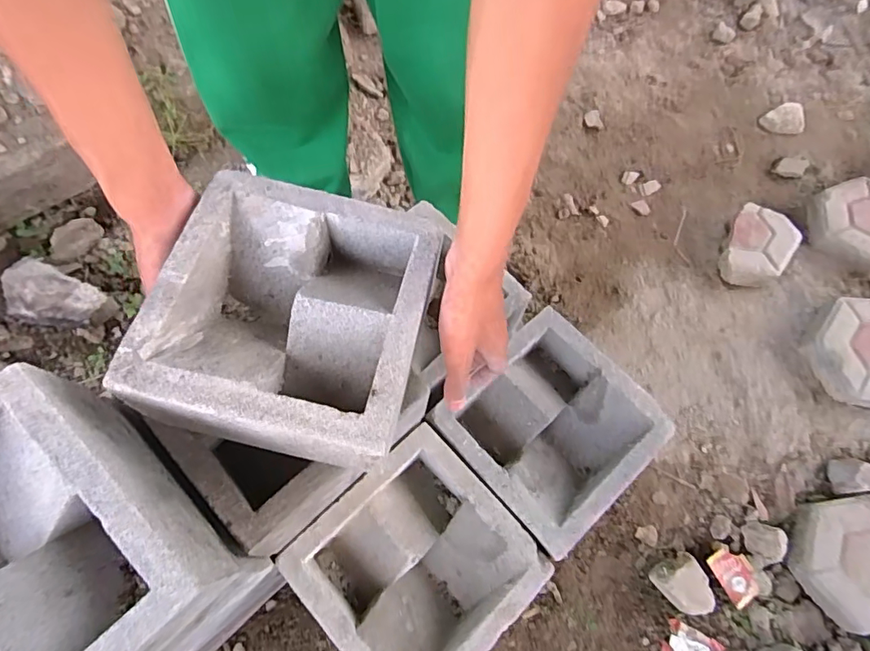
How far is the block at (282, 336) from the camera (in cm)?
40.6
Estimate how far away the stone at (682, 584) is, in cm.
82.3
